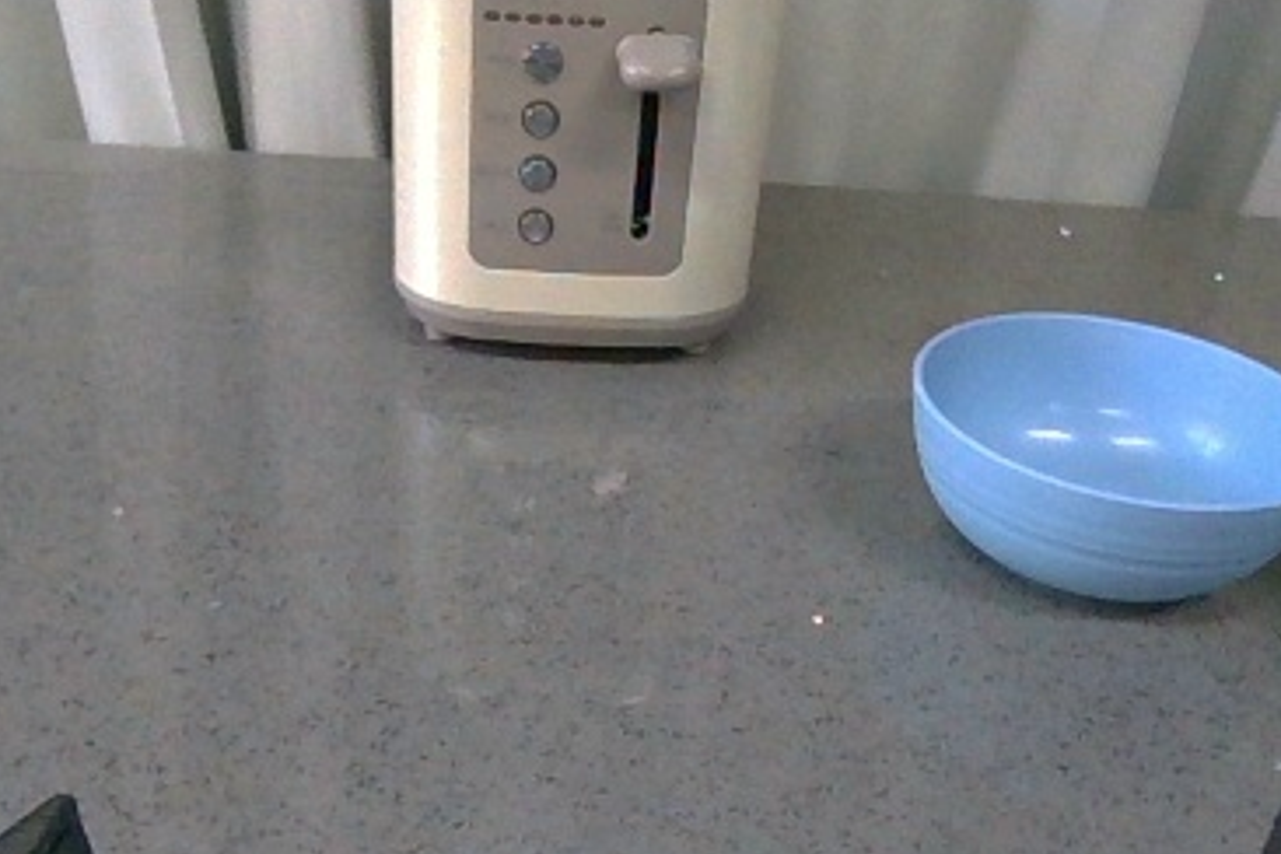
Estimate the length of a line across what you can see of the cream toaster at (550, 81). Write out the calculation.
Actual span ≈ 14.3 cm
Opposite edges: (395, 73), (772, 93)
Span in pixels = sqrt((772 - 395)^2 + (93 - 73)^2) = 378 px
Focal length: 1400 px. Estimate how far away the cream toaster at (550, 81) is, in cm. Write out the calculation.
Depth = focal length * actual span / span in pixels = 1400 * 14.3 / 378 = 53.0 cm
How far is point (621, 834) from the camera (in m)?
0.355
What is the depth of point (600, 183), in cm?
53.4
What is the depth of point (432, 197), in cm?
54.8
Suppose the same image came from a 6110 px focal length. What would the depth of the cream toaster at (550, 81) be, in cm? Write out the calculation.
Depth = focal length * actual span / span in pixels = 6110 * 14.3 / 378 = 231.1 cm
